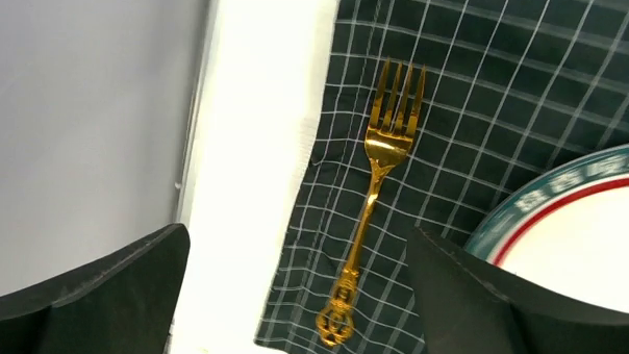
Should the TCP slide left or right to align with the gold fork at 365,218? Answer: Right.
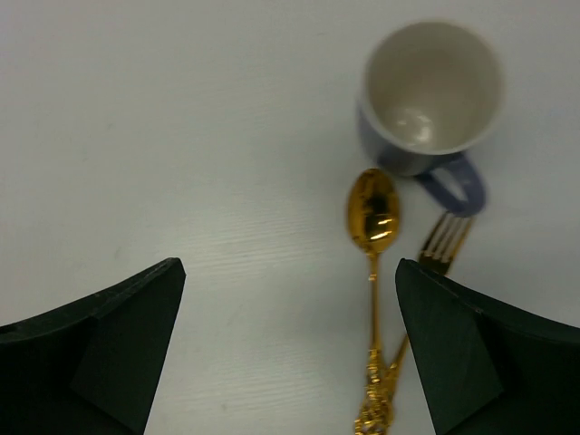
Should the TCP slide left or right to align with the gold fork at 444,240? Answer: Right.
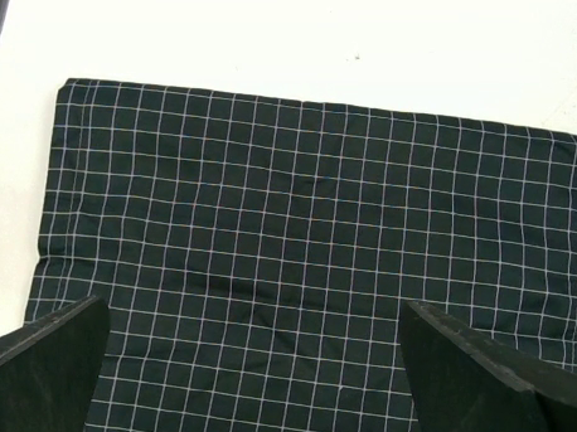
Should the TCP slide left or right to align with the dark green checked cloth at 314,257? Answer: Right.
